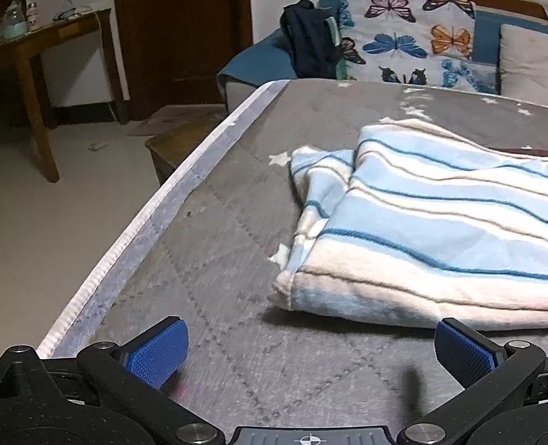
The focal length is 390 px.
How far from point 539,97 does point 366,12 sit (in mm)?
845

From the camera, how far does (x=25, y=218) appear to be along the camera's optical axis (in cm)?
159.9

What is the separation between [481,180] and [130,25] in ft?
7.789

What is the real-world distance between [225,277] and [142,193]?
1.543m

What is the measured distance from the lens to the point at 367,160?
0.266m

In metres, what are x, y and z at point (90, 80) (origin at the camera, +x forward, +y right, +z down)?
(2.310, -1.252, -0.947)

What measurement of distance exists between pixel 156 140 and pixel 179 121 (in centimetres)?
124.6

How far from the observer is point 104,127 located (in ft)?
7.872

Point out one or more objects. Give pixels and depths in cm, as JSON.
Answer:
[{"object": "folded blue-and-white striped garment", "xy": [510, 229], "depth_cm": 20.6}]

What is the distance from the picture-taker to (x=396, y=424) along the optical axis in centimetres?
14.3

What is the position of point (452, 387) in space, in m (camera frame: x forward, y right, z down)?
(0.152, 0.079, 0.075)

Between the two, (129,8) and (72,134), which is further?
(72,134)

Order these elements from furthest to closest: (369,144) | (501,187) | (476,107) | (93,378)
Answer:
(476,107)
(369,144)
(501,187)
(93,378)

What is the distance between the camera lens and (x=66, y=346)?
0.189 m

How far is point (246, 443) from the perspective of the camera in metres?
0.060

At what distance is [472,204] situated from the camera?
22.5 cm

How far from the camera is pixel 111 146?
2.123 metres

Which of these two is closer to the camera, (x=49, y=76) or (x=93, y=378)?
(x=93, y=378)
